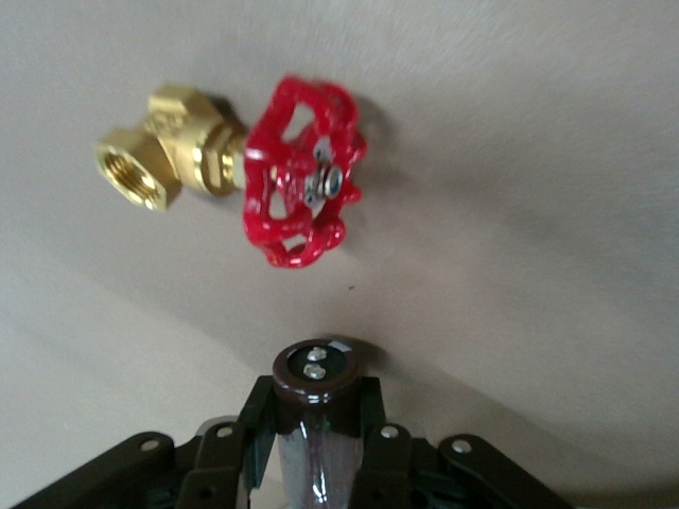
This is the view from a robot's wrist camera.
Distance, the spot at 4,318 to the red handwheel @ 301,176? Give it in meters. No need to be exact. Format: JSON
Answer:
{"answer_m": 0.22}
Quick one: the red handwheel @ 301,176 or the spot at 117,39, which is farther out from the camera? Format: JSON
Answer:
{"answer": "spot at 117,39"}
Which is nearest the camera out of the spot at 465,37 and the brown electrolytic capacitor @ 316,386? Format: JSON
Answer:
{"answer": "spot at 465,37"}
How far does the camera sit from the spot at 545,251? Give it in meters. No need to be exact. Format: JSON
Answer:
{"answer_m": 0.13}
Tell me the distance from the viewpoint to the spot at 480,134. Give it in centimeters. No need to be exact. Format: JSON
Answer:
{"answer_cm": 12}
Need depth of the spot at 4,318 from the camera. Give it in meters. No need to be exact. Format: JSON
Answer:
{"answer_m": 0.22}
